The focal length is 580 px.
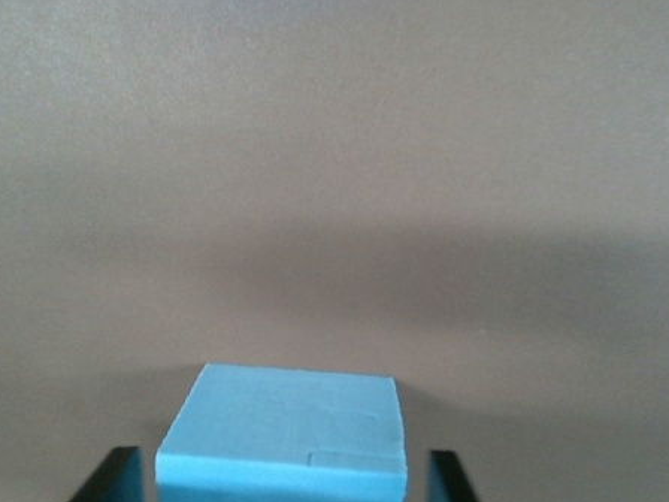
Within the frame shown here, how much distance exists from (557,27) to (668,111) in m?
0.042

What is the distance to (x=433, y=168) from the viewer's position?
0.176 metres

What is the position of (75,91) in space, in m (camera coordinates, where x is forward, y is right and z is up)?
(0.172, -0.078, 0.048)

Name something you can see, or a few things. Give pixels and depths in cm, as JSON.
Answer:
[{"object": "blue block", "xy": [281, 496], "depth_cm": 13.2}]

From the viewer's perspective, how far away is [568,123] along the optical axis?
17.4cm

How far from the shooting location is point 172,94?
0.565ft

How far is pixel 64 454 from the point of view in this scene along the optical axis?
0.193 metres

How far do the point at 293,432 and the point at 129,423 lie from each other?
0.074 meters

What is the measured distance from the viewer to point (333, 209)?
178mm

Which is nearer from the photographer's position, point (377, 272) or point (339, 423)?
point (339, 423)

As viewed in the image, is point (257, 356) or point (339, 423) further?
point (257, 356)

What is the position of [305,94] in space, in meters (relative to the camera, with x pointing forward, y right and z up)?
(0.172, -0.009, 0.046)

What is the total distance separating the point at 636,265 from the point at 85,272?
174 mm

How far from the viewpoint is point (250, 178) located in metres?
0.177

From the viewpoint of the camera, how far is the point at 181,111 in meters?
0.173

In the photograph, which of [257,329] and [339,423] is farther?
[257,329]

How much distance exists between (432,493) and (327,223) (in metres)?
0.082

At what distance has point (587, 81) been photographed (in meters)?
0.172
